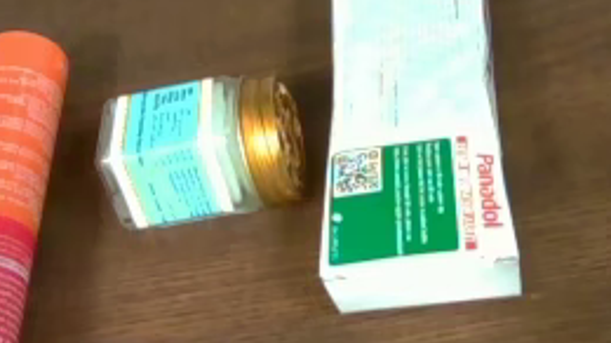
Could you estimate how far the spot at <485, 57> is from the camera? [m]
0.219 meters
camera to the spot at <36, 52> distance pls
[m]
0.275 meters
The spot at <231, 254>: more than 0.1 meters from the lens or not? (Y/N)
Y
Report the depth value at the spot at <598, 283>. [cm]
20.4 centimeters
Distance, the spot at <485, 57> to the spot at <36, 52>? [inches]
6.0 inches
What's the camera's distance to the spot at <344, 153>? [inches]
8.5 inches
